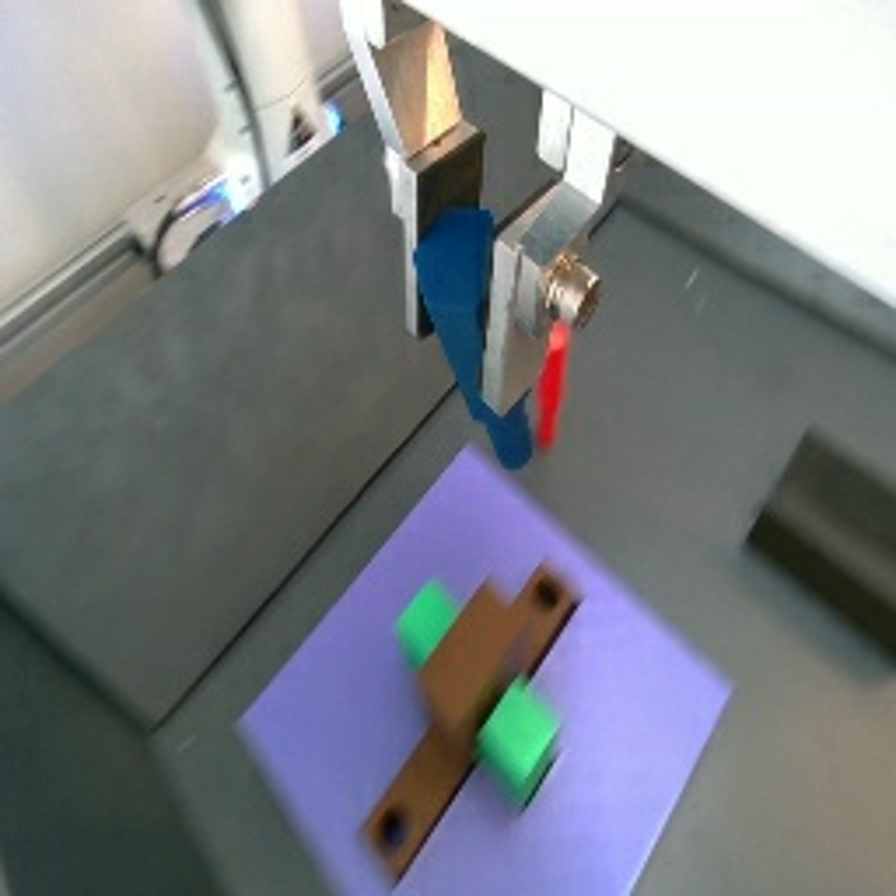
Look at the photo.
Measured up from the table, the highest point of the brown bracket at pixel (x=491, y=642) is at 5.2 inches.
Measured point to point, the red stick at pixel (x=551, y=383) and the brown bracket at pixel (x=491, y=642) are 8.2 inches apart.
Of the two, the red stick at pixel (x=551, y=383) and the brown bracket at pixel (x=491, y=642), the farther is the red stick.
